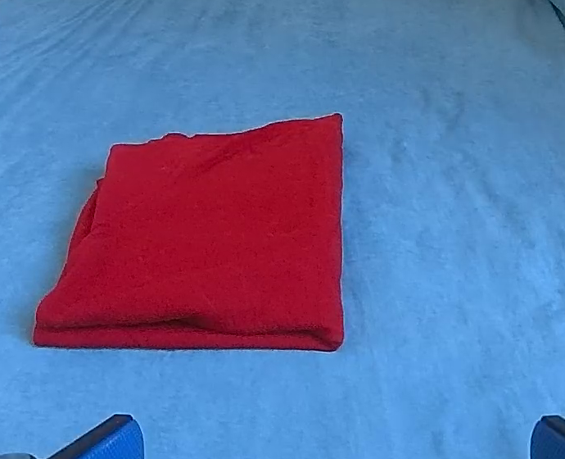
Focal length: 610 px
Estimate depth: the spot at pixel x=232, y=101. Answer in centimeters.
77.0

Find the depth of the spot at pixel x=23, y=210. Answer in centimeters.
59.5

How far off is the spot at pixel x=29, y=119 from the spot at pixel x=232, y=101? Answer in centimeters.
28.4

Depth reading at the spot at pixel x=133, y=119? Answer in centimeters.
75.2

